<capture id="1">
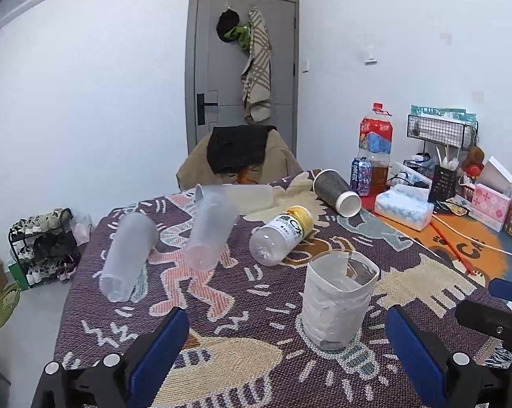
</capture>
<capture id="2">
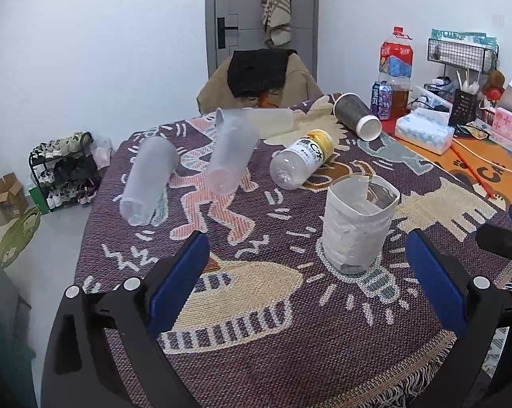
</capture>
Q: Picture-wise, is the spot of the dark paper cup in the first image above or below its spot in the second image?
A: Below.
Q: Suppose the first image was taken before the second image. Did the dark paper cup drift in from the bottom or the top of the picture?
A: The bottom.
